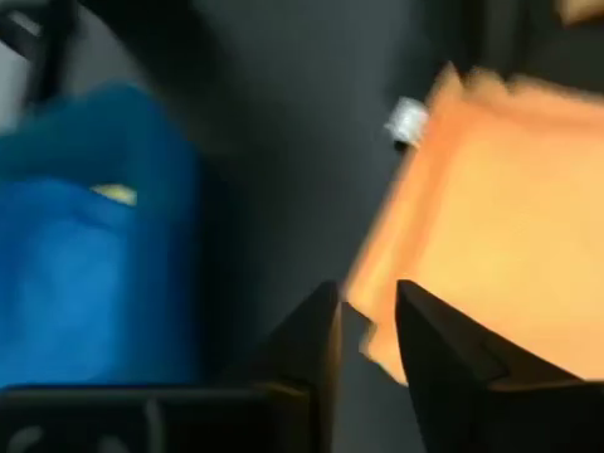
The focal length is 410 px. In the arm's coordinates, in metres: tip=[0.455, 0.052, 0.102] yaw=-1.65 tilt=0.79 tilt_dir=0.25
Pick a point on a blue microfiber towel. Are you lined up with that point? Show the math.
Blue microfiber towel: at (61, 271)
Spot straight below the gripper: (419, 343)
Offset right in the image ≈ -0.196 m
Offset up in the image ≈ 0.044 m
Image right, in the arm's axes = (cos(yaw), sin(yaw)) = (cos(-1.65), sin(-1.65)) = (-0.079, -0.997)
Image up, in the arm's axes = (-sin(yaw), cos(yaw)) = (0.997, -0.079)
Move = offset right × image right + offset up × image up = -0.196 × (-0.079, -0.997) + 0.044 × (0.997, -0.079) = (0.059, 0.192) m
New position = tip + move = (0.455, 0.052) + (0.059, 0.192) = (0.514, 0.244) m
Length of the move = √(0.059² + 0.192²) = 0.201 m
Lined up (within 0.02 m)? 0.201 ≥ 0.02, so no
